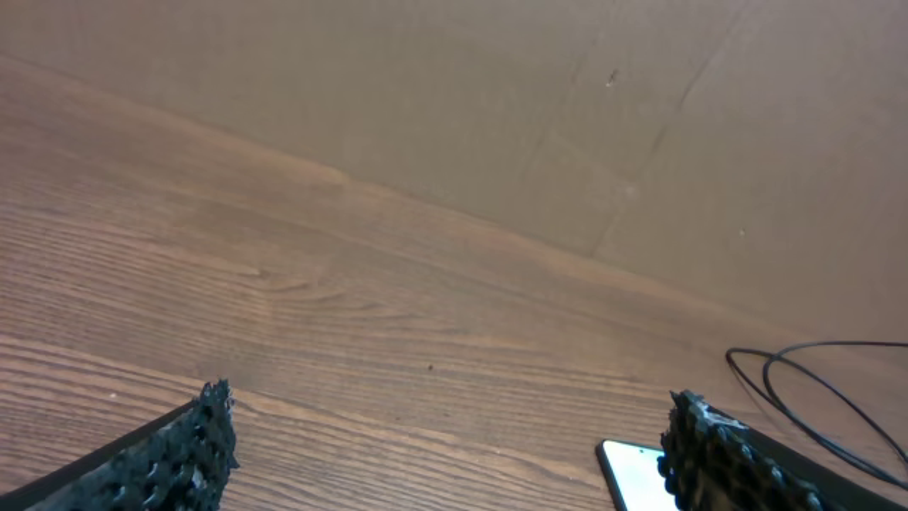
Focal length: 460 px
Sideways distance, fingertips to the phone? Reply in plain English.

Around 5.1 inches to the right.

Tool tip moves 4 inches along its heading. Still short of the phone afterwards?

Yes

